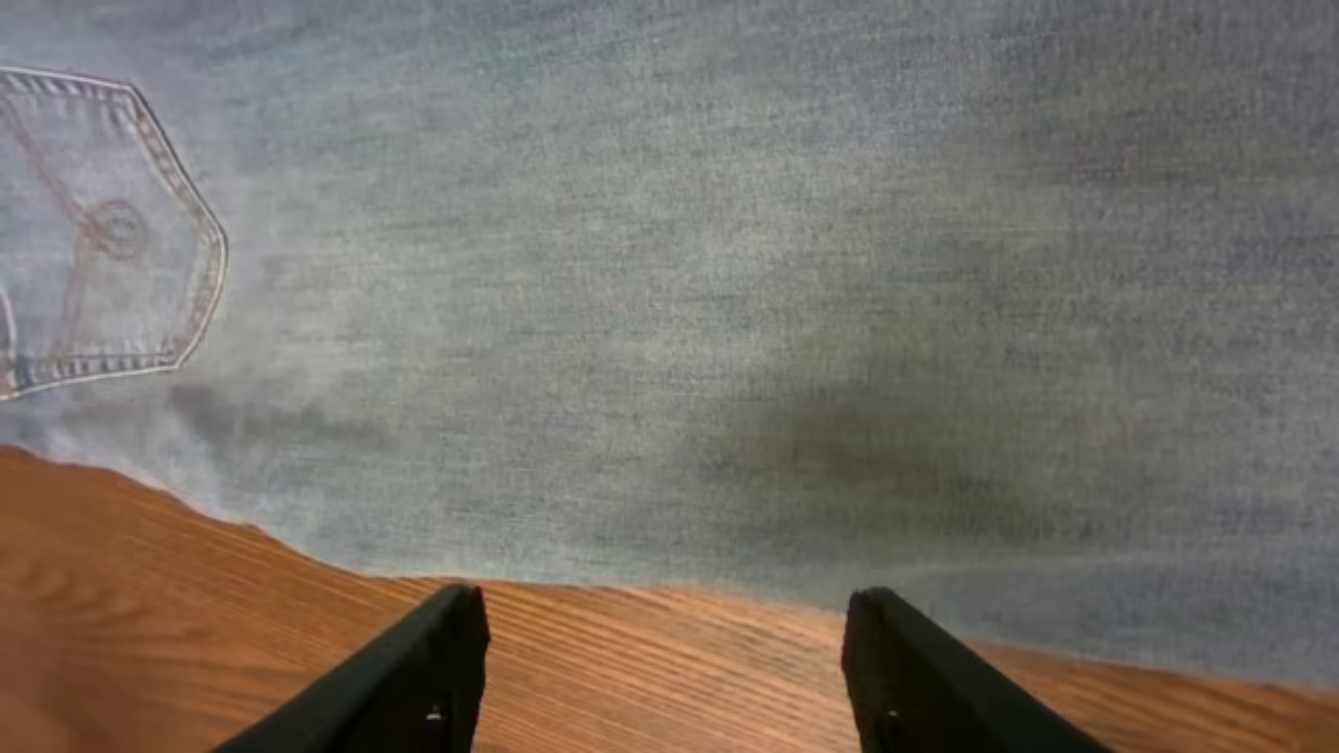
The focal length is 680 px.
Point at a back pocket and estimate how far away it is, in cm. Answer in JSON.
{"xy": [105, 233], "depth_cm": 28.8}
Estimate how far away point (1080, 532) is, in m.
0.18
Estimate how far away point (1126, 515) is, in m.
0.17
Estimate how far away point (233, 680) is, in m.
0.35
